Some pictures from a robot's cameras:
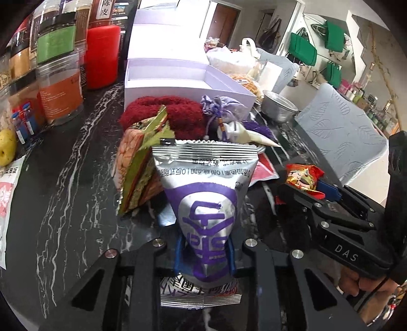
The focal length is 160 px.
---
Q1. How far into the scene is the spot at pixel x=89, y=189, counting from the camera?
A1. around 4.9 inches

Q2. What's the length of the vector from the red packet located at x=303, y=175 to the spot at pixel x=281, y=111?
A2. around 8.7 inches

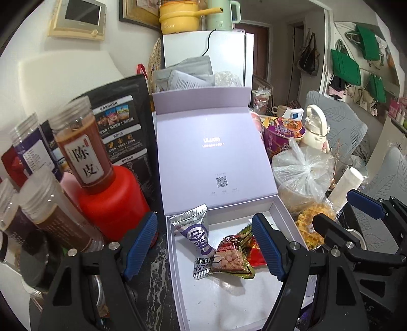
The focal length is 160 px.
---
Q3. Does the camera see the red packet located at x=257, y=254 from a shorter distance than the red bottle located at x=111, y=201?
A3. no

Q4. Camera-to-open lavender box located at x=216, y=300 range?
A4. around 7.5 inches

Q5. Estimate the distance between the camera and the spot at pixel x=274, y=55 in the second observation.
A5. around 92.8 inches

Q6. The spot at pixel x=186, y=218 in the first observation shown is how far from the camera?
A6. around 3.0 inches

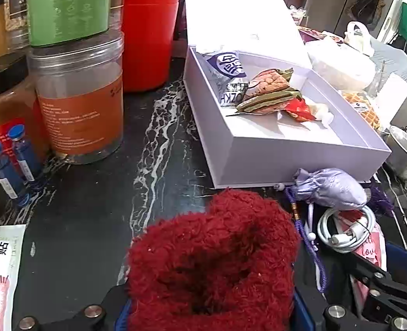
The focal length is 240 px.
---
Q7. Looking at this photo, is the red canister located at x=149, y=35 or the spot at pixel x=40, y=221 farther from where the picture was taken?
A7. the red canister located at x=149, y=35

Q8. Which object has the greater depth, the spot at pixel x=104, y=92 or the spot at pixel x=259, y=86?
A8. the spot at pixel x=259, y=86

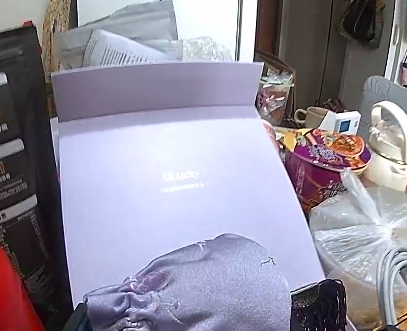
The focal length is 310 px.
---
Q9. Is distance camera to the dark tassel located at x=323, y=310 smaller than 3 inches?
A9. no

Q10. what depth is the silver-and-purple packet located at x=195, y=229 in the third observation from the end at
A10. around 9.3 inches

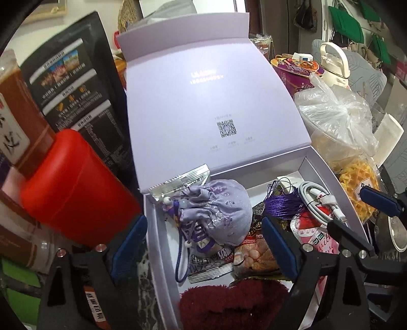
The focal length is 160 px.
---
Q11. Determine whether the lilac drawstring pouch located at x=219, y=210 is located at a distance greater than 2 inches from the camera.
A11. yes

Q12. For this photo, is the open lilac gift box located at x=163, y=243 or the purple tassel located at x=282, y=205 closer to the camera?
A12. the purple tassel

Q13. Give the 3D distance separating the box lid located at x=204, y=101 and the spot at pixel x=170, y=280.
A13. around 8.1 inches

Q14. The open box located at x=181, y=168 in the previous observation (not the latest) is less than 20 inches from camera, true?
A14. yes

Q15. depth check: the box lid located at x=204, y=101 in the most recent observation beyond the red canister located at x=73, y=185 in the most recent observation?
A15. yes

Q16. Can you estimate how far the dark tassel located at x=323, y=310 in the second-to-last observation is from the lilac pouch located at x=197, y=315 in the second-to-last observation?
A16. around 3.1 inches

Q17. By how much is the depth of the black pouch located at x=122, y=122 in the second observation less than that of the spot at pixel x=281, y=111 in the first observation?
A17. 2.6 inches

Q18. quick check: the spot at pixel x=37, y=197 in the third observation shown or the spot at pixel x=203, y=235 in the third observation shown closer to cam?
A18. the spot at pixel x=203, y=235 in the third observation shown

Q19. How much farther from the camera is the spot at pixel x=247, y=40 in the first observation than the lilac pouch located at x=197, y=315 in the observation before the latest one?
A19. 15.1 inches

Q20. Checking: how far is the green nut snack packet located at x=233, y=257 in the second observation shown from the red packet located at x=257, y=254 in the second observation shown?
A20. around 2.1 inches

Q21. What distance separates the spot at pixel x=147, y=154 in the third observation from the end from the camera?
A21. around 9.0 inches

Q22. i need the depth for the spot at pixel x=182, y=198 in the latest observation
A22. around 4.7 inches

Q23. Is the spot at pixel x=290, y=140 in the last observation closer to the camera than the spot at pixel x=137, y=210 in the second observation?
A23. yes

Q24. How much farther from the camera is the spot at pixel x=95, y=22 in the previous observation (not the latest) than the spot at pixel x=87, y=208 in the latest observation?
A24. 12.2 inches

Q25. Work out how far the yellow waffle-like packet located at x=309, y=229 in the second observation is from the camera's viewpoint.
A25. around 9.3 inches

